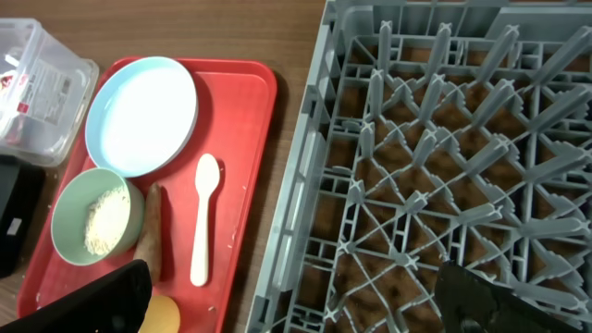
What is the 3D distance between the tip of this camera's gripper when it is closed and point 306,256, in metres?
0.233

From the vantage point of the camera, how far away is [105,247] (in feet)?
1.271

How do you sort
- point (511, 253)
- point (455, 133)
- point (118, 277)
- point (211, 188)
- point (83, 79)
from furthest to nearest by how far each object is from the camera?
point (83, 79)
point (211, 188)
point (455, 133)
point (511, 253)
point (118, 277)

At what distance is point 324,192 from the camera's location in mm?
332

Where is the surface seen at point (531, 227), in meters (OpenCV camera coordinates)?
(0.210, 0.054, 0.262)

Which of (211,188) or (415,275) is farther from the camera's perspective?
(211,188)

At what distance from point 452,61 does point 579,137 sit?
0.143 metres

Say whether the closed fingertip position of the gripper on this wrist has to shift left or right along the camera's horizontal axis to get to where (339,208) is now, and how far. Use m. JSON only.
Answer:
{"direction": "right", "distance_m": 0.051}

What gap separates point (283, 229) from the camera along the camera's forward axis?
0.253 metres

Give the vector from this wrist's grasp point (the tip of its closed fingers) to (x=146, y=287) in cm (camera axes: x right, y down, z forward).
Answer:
(-4.6, 0.3, -0.1)

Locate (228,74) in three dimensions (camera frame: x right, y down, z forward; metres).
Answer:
(-0.091, -0.129, 0.424)

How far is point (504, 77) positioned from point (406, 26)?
12.2 cm

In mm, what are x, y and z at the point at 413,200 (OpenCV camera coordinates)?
(107, 31, 265)

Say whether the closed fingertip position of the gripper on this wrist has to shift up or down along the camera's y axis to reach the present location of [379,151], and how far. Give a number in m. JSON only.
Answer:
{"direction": "up", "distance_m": 0.051}

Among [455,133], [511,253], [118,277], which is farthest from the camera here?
[455,133]

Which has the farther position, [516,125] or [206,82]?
[206,82]

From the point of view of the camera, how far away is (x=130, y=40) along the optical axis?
0.501 meters

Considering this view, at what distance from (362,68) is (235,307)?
0.315 m

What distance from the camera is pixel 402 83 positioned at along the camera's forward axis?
326 millimetres

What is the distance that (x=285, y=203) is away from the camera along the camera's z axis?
0.254 metres

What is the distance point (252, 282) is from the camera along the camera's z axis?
337 millimetres

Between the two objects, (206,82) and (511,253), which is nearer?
(511,253)

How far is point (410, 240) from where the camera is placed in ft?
0.994

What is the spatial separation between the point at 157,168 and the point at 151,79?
147 millimetres

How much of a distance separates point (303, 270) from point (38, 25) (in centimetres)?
47.5

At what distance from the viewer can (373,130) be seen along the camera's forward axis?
0.266m

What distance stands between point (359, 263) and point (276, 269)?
90 mm
